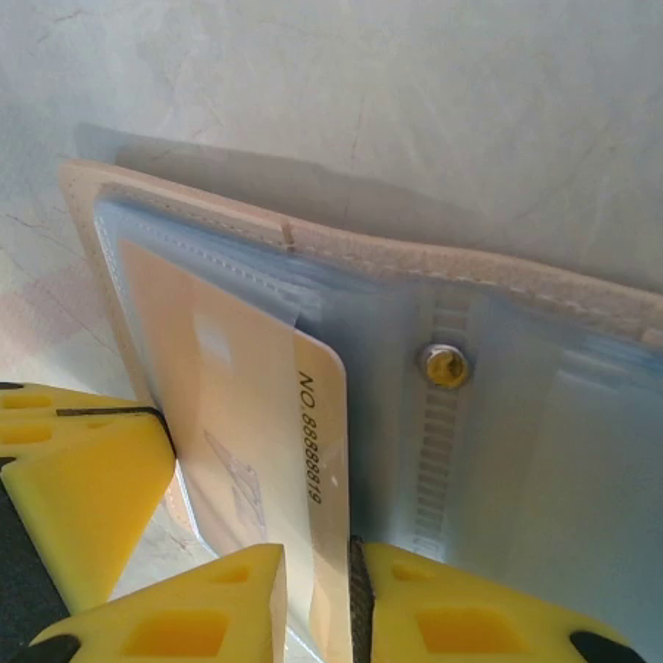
Is the gripper's aim off the gold card located at (250, 393) by no more than 2 inches? Write 1 for yes and 0 for no.
Answer:
1
The gold card located at (250, 393): how far in front of the fingers, along the direction the hand points?
Answer:
0.6 inches.
